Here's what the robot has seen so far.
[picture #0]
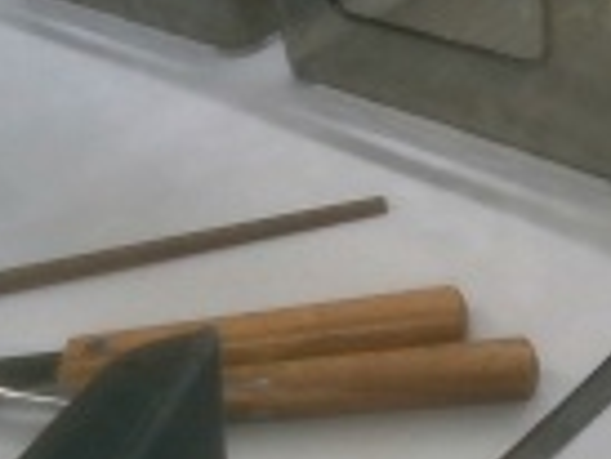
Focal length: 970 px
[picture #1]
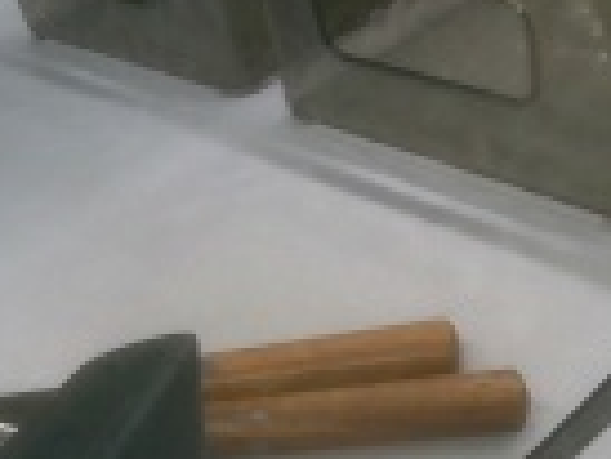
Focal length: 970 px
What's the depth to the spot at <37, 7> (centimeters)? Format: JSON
{"answer_cm": 45.5}
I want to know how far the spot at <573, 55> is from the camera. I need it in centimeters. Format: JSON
{"answer_cm": 24.8}
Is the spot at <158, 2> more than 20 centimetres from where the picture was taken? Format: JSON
{"answer": true}
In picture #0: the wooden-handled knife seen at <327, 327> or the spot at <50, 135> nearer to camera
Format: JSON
{"answer": "wooden-handled knife seen at <327, 327>"}
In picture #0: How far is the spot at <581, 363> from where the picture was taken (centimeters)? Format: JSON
{"answer_cm": 21.7}
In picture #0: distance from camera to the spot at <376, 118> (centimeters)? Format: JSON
{"answer_cm": 32.2}
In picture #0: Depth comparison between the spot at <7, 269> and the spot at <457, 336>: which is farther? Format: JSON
{"answer": "spot at <7, 269>"}
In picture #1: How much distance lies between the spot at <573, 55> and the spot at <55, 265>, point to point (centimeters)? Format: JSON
{"answer_cm": 16.9}
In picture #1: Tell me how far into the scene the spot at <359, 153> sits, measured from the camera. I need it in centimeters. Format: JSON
{"answer_cm": 33.0}
